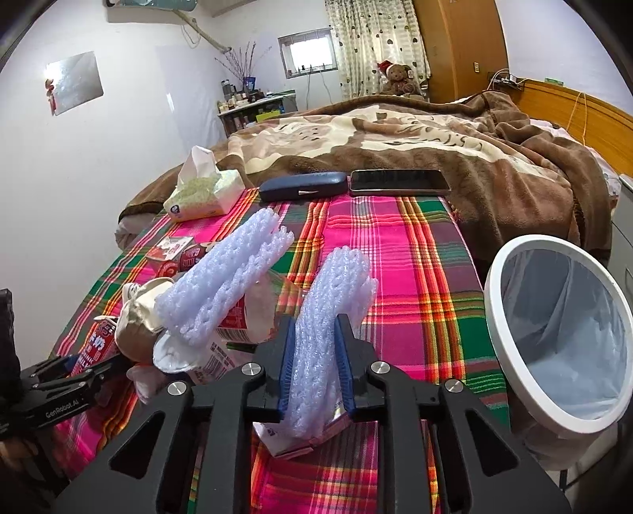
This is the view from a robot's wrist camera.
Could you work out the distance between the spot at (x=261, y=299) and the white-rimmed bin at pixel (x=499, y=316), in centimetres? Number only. 18.5
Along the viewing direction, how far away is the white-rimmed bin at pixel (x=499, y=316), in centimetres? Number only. 14.4
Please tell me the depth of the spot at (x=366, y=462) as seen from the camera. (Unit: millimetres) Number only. 106
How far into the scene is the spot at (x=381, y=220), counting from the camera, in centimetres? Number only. 28.6
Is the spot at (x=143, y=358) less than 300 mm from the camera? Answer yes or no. yes
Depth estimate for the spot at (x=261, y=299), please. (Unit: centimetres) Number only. 17.3
